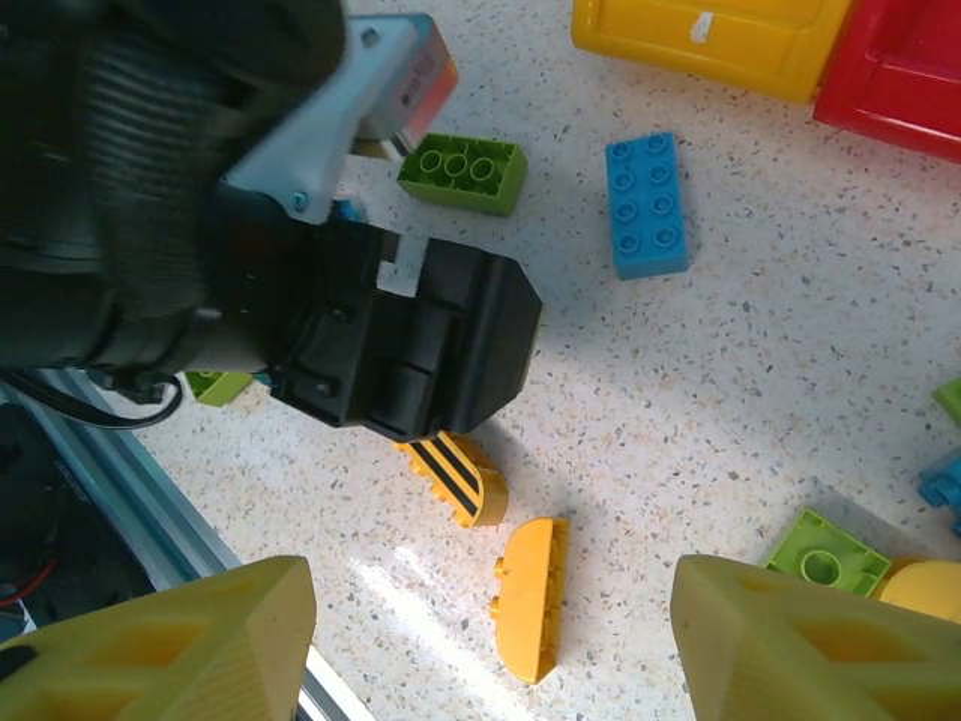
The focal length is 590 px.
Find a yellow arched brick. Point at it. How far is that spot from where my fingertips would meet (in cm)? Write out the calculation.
Where the fingertips would meet: pixel (491, 585), depth ~ 9.3 cm
Yellow arched brick: pixel (529, 598), depth ~ 23.3 cm
Forward = object depth - fingertip depth = 23.3 - 9.3 = 14.0 cm
Right of the fingertips ~ 1.7 cm
Down from the fingertips ~ 5.7 cm
Total distance = sqrt(forward**2 + right**2 + down**2) = sqrt(14.0**2 + 1.7**2 + 5.7**2) = 15.2 cm
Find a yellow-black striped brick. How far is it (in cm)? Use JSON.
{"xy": [458, 478], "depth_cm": 25.6}
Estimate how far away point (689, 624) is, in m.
0.087
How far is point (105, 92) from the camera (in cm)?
7.4
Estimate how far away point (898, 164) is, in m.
0.251
